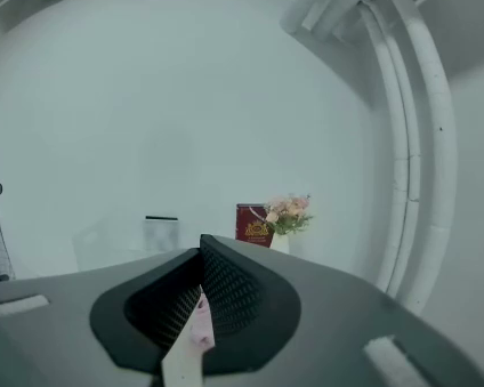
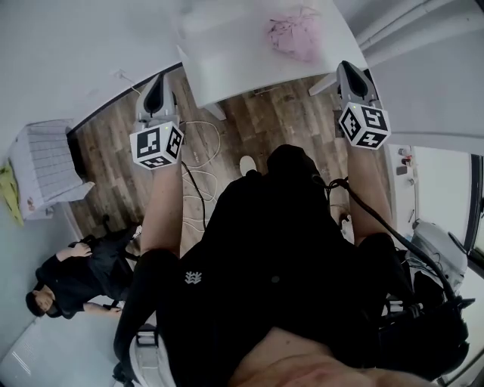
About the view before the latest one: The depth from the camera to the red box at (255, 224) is 798 millimetres.
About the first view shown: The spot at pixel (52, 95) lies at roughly 512 millimetres from the camera.
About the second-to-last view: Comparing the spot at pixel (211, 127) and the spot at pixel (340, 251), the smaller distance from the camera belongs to the spot at pixel (211, 127).
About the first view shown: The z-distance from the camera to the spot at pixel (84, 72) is 543 millimetres.
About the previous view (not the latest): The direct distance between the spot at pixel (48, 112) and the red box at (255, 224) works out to 1308 millimetres.
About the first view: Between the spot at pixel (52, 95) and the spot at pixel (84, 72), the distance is 271 millimetres.
